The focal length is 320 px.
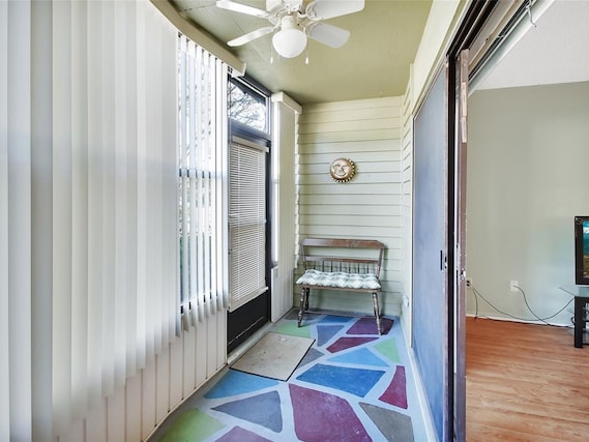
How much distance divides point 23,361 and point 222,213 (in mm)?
1522

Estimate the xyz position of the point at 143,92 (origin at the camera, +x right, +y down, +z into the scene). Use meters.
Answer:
(-0.78, -0.66, 1.60)

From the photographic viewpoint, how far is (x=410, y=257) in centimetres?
294

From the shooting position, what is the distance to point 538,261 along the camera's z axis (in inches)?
136

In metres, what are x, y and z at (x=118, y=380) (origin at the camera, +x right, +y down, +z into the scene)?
(-0.82, 0.74, 1.45)

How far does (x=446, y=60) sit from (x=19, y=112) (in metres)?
1.79

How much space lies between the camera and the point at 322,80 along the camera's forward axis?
3.16 m

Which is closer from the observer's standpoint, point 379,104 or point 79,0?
point 79,0

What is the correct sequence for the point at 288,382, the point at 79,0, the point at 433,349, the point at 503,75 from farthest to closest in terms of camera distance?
the point at 503,75 → the point at 288,382 → the point at 433,349 → the point at 79,0

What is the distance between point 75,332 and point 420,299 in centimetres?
214

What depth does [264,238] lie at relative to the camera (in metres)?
3.43

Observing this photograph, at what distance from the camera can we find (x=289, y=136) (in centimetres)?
381

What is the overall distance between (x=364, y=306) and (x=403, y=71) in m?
2.57

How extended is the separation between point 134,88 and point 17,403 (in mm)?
1350

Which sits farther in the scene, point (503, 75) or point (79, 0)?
point (503, 75)

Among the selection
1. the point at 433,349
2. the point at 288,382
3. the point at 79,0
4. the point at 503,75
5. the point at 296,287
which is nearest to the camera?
the point at 79,0

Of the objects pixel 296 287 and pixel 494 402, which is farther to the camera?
pixel 296 287

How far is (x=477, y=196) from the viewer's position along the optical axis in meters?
3.60

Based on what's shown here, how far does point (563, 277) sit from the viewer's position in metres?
3.42

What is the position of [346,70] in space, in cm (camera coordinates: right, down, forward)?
(47, -137, 293)

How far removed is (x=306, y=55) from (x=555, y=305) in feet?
11.7

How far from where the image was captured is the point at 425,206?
7.03 ft

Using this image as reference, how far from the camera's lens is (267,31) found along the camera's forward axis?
171 cm
